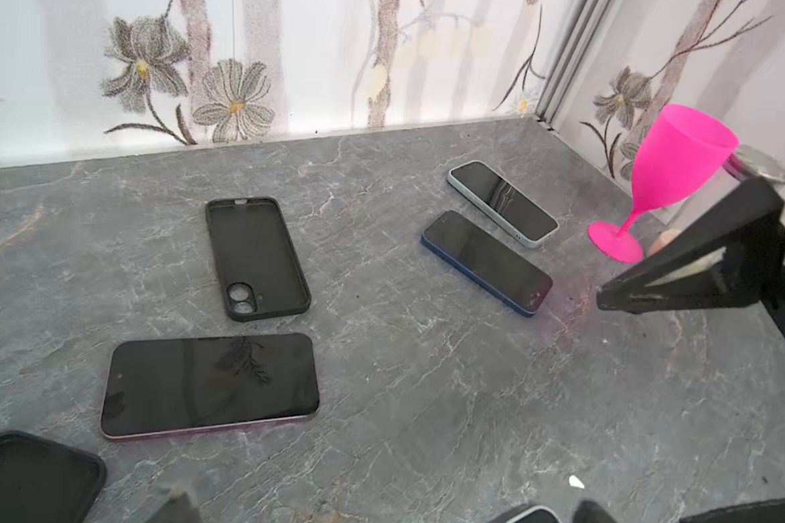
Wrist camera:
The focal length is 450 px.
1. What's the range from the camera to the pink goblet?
46.7 cm
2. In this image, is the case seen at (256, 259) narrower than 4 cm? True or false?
False
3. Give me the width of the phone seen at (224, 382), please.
6.7 cm
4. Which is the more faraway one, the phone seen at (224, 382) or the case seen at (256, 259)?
The case
